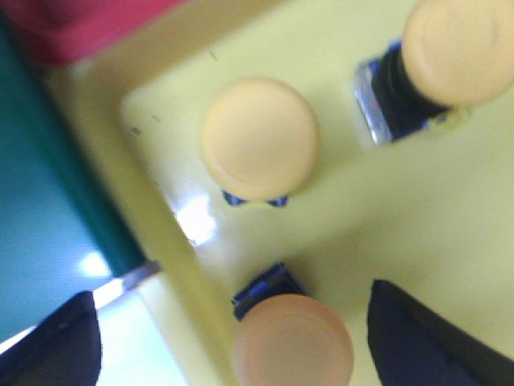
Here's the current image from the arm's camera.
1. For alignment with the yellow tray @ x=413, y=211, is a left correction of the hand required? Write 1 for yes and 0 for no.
0
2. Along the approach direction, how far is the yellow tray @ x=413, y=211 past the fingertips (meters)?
Around 0.094 meters to go.
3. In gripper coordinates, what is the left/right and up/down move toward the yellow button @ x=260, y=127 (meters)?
You'd move 0.006 meters to the right and 0.045 meters up.
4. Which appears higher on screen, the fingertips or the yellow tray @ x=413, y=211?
The yellow tray @ x=413, y=211 is higher in the photo.
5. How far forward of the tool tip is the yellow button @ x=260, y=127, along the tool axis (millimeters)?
About 37 millimeters, forward only.
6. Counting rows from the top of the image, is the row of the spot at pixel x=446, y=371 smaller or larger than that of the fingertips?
The row number is larger for the spot at pixel x=446, y=371.
